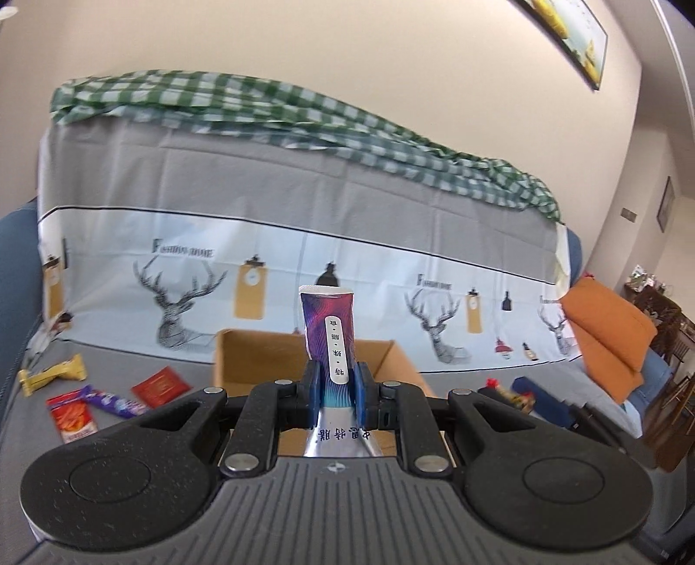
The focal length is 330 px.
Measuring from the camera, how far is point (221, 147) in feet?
1.84

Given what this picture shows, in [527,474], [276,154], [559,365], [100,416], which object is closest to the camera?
[527,474]

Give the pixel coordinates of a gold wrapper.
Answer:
(54, 374)

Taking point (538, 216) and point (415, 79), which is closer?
point (415, 79)

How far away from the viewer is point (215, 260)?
23.88 inches

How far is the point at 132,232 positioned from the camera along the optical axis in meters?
0.53

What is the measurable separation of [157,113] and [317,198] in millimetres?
381

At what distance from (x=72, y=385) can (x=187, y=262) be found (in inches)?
12.77

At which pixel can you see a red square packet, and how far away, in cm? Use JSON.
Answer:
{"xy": [161, 386], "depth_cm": 42.6}

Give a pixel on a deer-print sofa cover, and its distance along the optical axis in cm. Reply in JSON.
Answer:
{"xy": [304, 244], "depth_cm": 68.1}

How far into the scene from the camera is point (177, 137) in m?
0.52

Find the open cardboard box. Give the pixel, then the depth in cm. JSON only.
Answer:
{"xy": [256, 361], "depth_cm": 45.5}

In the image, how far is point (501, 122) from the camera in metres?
0.93

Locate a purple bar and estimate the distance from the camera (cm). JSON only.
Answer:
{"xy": [113, 402], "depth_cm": 34.6}

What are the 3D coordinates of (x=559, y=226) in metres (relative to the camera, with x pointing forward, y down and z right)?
(1.099, -0.266, 0.918)

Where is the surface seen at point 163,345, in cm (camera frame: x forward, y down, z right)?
(50.8, 9.8, -31.2)

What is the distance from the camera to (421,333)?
2.571 feet

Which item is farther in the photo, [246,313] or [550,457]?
[246,313]

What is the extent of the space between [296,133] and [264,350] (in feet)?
1.43

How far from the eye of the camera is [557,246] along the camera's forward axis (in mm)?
1111

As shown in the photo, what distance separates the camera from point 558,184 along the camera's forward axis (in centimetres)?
116.6

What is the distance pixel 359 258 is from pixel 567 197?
123.1cm
